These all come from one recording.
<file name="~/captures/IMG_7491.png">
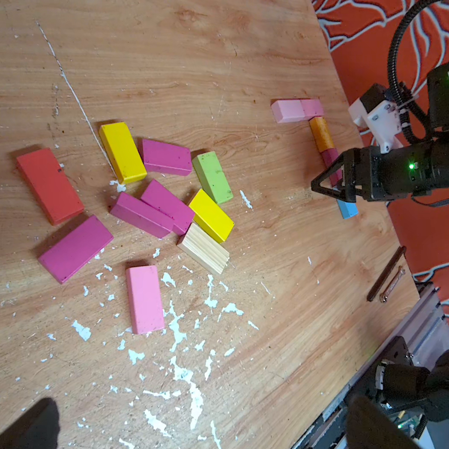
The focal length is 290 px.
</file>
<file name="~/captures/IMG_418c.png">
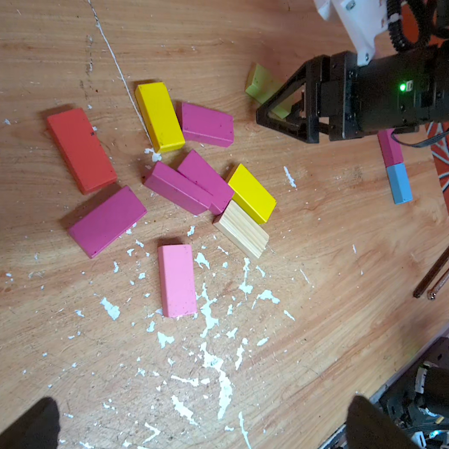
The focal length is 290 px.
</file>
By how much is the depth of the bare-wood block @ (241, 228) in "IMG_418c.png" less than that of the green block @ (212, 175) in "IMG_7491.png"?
0.06 m
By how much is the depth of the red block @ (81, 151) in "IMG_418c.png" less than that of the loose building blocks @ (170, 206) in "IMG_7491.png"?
0.08 m
